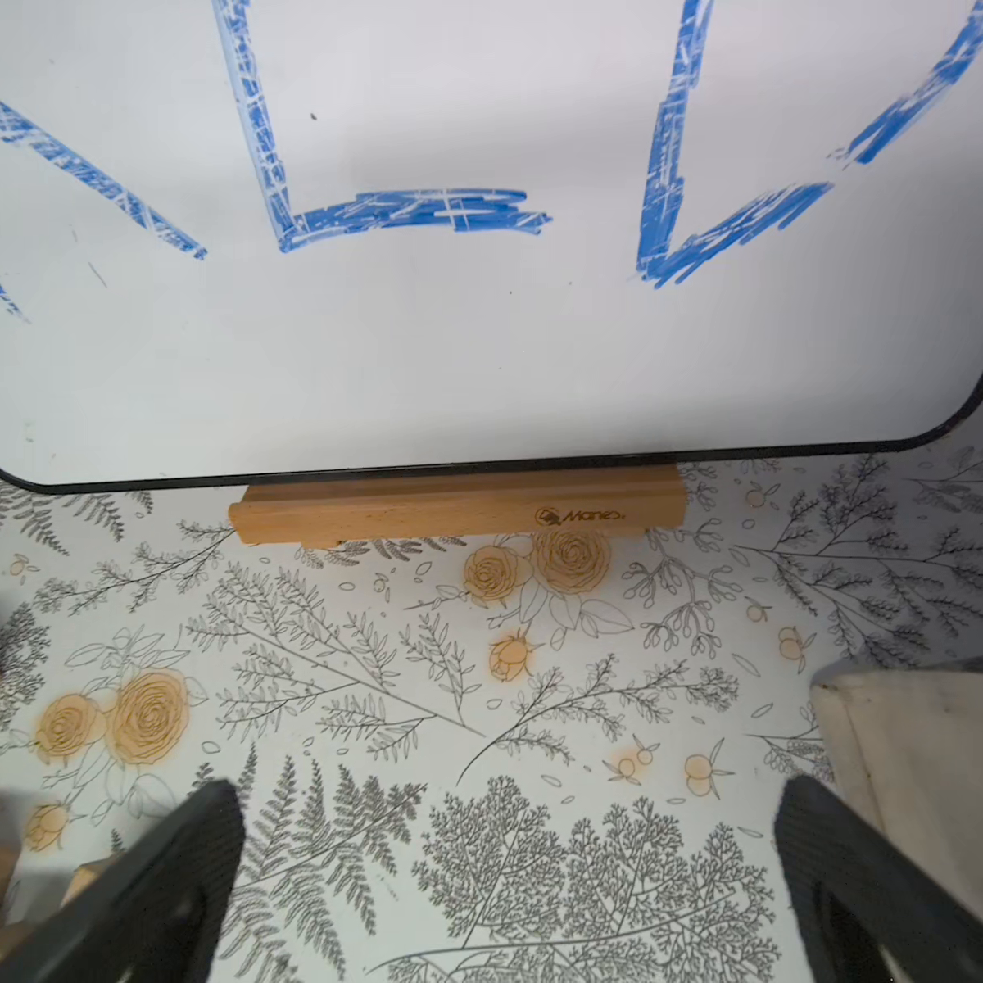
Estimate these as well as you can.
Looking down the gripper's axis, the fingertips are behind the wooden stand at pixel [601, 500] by 0.14 m.
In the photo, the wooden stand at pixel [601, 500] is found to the right of the gripper.
